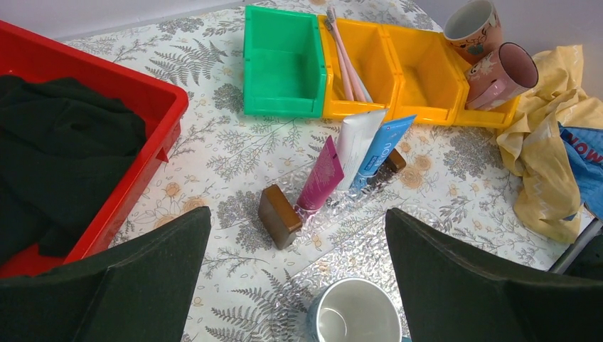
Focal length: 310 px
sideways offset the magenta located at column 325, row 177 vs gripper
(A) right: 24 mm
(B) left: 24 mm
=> (A)
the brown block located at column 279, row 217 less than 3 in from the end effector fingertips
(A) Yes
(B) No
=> (B)
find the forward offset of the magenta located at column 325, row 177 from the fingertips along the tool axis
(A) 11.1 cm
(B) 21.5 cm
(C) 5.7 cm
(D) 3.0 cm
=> (A)
